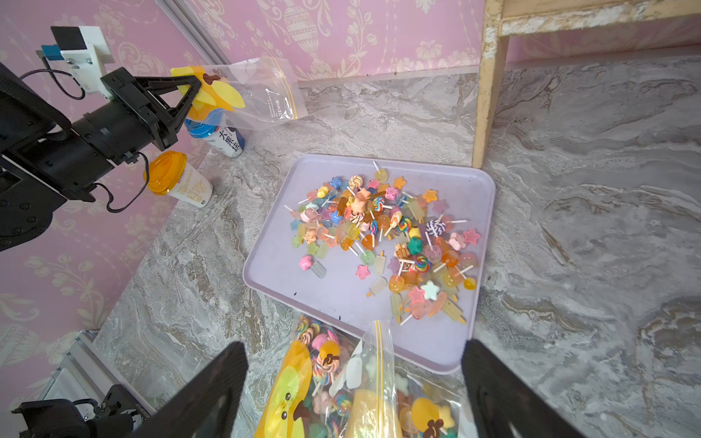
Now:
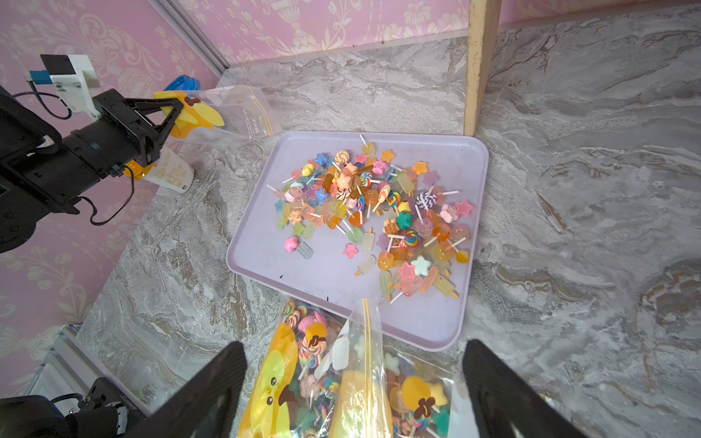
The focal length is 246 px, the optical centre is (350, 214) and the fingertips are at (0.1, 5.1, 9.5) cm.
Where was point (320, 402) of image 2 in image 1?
[332, 418]
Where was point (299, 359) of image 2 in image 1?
[313, 376]
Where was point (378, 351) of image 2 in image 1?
[389, 372]
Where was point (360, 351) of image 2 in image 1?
[371, 371]
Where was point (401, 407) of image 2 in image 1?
[410, 427]
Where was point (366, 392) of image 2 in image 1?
[377, 411]
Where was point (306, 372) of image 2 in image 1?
[319, 388]
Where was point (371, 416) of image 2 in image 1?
[382, 435]
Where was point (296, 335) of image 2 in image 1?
[310, 352]
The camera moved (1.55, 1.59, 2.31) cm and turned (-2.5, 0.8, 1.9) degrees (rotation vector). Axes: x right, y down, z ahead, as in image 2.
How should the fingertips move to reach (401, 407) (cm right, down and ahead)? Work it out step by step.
In image 1: (410, 427)
Lens distortion: small
With the camera's turn undone = (410, 427) rotated by (2.5, -0.8, -1.9) degrees = (411, 406)
Disparity in x = 411 - 401 = 10 px
Pixels from centre = 411 - 350 = 61 px
Depth = (focal length × move right - pixels from centre × move ahead) / disparity = (246 × 1.55 - 61 × 2.31) / 10 = (381.3 - 140.91) / 10 = 240.39 / 10 = 24.0 cm
Right of the camera ≈ 4.9 cm
Down from the camera ≈ 17.6 cm
Offset = (right, down, depth) - fingertips = (4.9, 17.6, 24.0) - (0.1, 5.1, 9.5) = (4.8, 12.5, 14.5) cm
Would the fingertips close on that exact spot? no
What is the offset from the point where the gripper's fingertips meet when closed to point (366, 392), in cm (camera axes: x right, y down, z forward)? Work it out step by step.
In image 1: (377, 411)
Lens distortion: small
With the camera's turn undone = (377, 411) rotated by (2.5, -0.8, -1.9) degrees = (379, 393)
Disparity in x = 379 - 366 = 13 px
Pixels from centre = 379 - 350 = 29 px
Depth = (focal length × move right - pixels from centre × move ahead) / disparity = (246 × 1.55 - 29 × 2.31) / 13 = (381.3 - 66.99) / 13 = 314.31 / 13 = 24.2 cm
Right of the camera ≈ 1.5 cm
Down from the camera ≈ 16.3 cm
Offset = (right, down, depth) - fingertips = (1.5, 16.3, 24.2) - (0.1, 5.1, 9.5) = (1.4, 11.2, 14.7) cm
Would the fingertips close on that exact spot? no
